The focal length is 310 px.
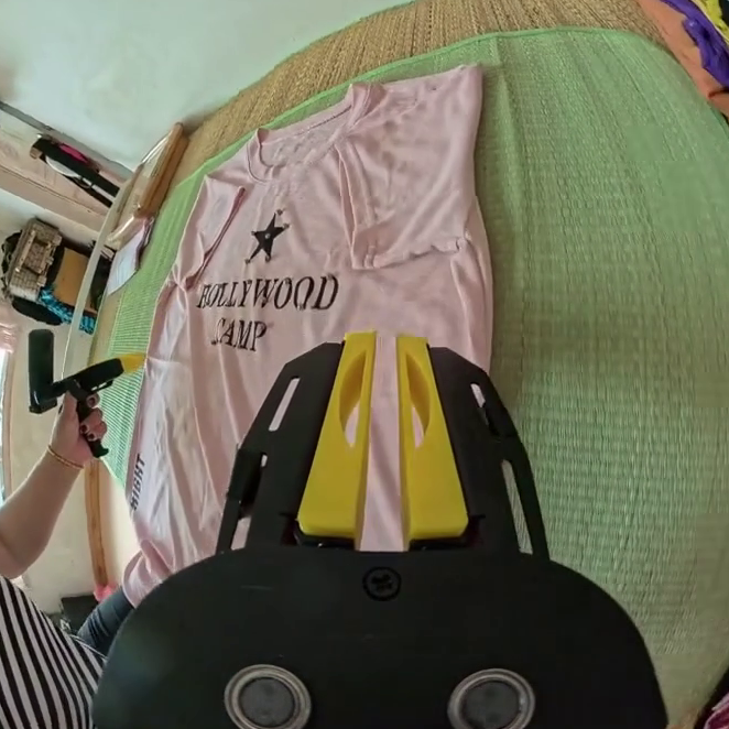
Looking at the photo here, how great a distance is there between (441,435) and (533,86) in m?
0.306

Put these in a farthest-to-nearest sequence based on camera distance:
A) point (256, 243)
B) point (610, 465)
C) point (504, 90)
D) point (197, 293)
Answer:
1. point (197, 293)
2. point (256, 243)
3. point (504, 90)
4. point (610, 465)

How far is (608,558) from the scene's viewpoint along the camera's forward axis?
0.376 ft

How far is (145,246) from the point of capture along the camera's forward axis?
2.019 ft

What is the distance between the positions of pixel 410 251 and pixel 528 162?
113 mm

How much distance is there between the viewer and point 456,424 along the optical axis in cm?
8.0

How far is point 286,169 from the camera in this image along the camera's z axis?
1.080ft

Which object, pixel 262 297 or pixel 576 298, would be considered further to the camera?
pixel 262 297

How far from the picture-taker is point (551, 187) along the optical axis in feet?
0.536

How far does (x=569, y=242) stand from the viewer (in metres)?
0.155

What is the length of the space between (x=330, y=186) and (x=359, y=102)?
0.120 meters

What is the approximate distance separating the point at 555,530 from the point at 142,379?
1.884 feet

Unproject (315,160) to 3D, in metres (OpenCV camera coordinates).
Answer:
(-0.059, -0.232, 0.303)

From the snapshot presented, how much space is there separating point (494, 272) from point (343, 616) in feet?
0.624

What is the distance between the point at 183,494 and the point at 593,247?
0.454m

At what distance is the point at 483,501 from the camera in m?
0.063

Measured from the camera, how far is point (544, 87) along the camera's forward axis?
17.0 cm

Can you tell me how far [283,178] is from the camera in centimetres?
32.9

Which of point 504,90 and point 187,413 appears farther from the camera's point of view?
point 187,413

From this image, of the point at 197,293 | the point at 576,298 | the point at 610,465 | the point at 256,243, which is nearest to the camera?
the point at 610,465

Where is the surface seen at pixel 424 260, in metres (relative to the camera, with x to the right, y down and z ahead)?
(0.043, -0.074, 0.209)

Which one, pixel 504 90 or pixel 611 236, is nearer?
pixel 611 236

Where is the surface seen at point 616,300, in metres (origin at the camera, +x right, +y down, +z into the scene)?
(0.143, -0.035, 0.136)
